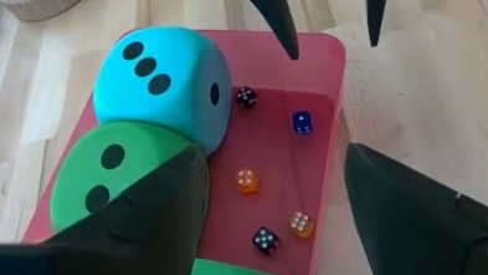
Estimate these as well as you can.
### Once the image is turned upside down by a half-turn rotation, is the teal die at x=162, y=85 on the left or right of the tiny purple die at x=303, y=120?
right

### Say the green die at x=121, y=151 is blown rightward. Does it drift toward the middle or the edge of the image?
the middle

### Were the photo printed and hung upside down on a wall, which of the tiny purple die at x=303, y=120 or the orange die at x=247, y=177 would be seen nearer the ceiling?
the orange die

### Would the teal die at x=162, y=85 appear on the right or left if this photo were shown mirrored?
right

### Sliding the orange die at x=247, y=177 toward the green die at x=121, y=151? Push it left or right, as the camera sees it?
left

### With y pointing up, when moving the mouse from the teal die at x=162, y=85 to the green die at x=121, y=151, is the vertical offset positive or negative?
negative

